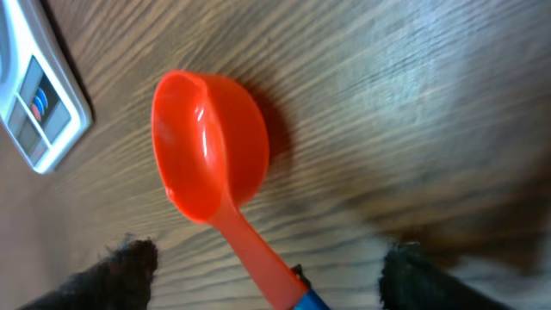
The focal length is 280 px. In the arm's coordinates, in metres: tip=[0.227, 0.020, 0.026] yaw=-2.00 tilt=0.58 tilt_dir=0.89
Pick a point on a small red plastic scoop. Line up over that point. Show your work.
Small red plastic scoop: at (192, 102)
Going straight down, the gripper lands at: (272, 256)
Gap right in the picture ≈ -0.057 m
Gap up in the picture ≈ 0.046 m
Picture right, in the arm's axes = (cos(yaw), sin(yaw)) = (cos(-2.00), sin(-2.00)) = (-0.416, -0.909)
Picture up, in the arm's axes = (-sin(yaw), cos(yaw)) = (0.909, -0.416)
Move = gap right × picture right + gap up × picture up = -0.057 × (-0.416, -0.909) + 0.046 × (0.909, -0.416) = (0.066, 0.033) m
New position = tip + move = (0.227, 0.020) + (0.066, 0.033) = (0.293, 0.053) m
Length of the move = √(0.066² + 0.033²) = 0.074 m
Lined up already (within 0.02 m)? 0.074 ≥ 0.02, so no
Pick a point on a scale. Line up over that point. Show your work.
Scale: at (45, 108)
Going straight down, the gripper lands at: (272, 256)
Gap right in the picture ≈ -0.245 m
Gap up in the picture ≈ 0.028 m
Picture right, in the arm's axes = (cos(yaw), sin(yaw)) = (cos(-2.00), sin(-2.00)) = (-0.416, -0.909)
Picture up, in the arm's axes = (-sin(yaw), cos(yaw)) = (0.909, -0.416)
Move = gap right × picture right + gap up × picture up = -0.245 × (-0.416, -0.909) + 0.028 × (0.909, -0.416) = (0.127, 0.211) m
New position = tip + move = (0.227, 0.020) + (0.127, 0.211) = (0.354, 0.231) m
Length of the move = √(0.127² + 0.211²) = 0.246 m
Lined up already (within 0.02 m)? 0.246 ≥ 0.02, so no
